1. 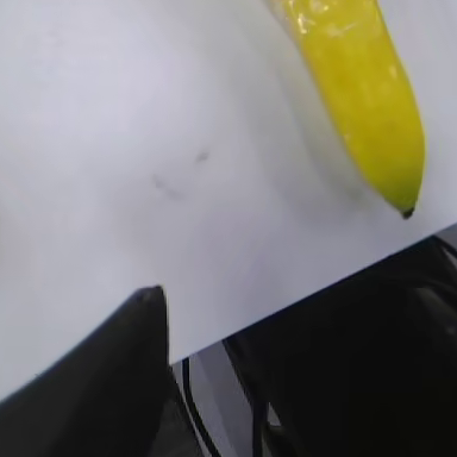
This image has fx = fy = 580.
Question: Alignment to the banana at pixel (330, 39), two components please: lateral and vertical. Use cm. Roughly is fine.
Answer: right: 2 centimeters; up: 5 centimeters

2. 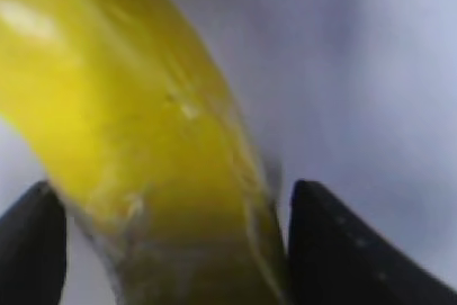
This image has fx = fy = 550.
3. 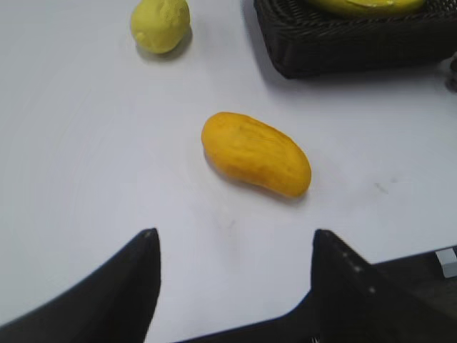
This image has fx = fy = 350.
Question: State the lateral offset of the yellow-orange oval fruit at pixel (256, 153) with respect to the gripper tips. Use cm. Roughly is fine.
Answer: right: 2 centimeters

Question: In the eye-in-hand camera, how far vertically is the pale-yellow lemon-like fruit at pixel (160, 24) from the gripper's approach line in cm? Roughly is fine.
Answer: up: 8 centimeters

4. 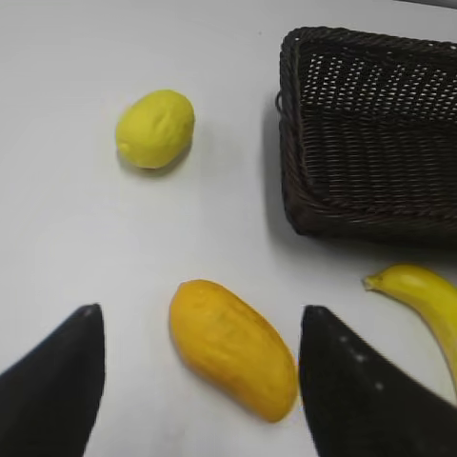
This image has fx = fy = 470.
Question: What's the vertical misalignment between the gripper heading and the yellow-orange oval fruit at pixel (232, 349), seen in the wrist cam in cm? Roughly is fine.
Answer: down: 14 centimeters

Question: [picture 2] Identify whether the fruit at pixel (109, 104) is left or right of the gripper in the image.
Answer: left

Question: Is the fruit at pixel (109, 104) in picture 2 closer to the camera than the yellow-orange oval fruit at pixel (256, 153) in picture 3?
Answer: yep

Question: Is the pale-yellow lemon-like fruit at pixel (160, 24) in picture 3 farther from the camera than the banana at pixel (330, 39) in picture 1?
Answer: yep

